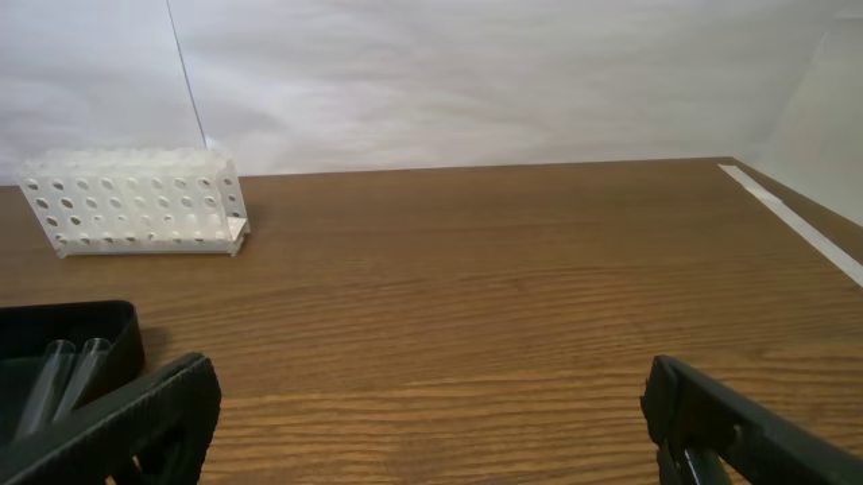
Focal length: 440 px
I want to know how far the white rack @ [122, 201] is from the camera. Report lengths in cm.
41.2 centimetres

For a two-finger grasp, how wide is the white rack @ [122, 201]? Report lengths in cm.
10.2 centimetres

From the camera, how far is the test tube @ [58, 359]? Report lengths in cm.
31.7 centimetres

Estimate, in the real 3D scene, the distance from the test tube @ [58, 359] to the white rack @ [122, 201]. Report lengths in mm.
159 millimetres

